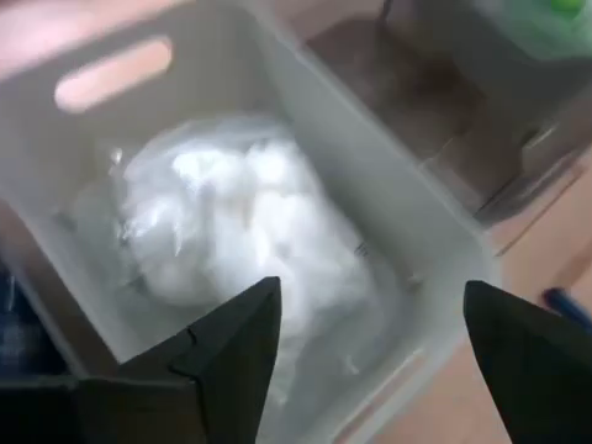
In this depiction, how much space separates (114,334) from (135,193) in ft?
0.176

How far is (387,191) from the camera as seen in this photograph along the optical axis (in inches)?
7.50

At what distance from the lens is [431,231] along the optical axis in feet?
0.586

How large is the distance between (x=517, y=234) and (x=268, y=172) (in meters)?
0.175

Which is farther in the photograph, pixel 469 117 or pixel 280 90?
pixel 469 117

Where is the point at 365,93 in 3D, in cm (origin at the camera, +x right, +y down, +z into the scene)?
(4.9, -9.1, 27.8)

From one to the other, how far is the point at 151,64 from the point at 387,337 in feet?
0.608

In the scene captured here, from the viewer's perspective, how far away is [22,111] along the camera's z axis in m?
0.181

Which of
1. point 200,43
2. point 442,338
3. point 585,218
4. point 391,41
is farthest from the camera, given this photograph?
point 391,41

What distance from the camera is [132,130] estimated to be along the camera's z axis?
0.739 feet

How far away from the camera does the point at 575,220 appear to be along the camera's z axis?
9.98 inches

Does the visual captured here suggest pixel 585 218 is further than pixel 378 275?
Yes

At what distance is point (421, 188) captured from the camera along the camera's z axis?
170mm

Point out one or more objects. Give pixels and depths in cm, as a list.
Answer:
- white bin (434, 267): 18.9 cm

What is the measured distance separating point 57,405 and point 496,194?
0.884 ft

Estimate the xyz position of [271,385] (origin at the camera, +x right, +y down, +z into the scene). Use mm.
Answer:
(-12, 81, 199)

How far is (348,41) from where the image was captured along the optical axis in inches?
11.61

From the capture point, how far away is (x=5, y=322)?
183 mm
